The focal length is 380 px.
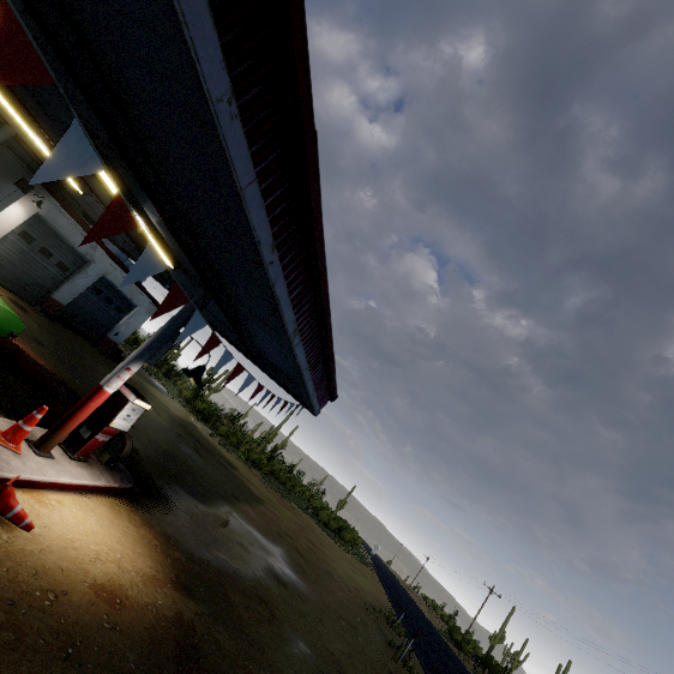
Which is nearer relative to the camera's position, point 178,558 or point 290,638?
point 178,558

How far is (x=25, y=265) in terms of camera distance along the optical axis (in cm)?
1620

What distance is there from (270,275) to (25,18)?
3764 millimetres

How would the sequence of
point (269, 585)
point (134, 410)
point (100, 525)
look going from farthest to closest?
point (269, 585)
point (134, 410)
point (100, 525)

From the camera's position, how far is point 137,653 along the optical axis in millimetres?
4325

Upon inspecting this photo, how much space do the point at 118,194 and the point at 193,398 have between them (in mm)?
45445

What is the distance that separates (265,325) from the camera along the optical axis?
7.32m

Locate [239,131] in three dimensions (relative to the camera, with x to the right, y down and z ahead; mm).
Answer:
(-663, -1377, 2543)

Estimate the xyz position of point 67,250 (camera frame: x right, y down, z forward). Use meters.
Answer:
(-12.44, -4.01, 17.28)

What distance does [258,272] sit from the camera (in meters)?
4.05

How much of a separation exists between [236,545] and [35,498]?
6.83 m

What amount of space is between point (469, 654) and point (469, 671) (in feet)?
40.7

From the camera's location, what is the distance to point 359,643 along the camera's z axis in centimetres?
1200

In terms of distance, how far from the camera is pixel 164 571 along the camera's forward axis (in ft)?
21.1

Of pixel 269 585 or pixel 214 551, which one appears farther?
pixel 269 585

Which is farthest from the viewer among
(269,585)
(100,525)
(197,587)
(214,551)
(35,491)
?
(269,585)

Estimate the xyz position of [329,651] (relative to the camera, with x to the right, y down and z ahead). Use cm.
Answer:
(-22, 752, 921)

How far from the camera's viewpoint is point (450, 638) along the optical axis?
147 feet

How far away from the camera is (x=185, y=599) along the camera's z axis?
19.9 feet

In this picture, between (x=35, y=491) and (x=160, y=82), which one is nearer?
(x=160, y=82)

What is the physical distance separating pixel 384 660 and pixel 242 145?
1547 centimetres

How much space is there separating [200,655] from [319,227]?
19.2ft

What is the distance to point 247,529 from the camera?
44.8 feet
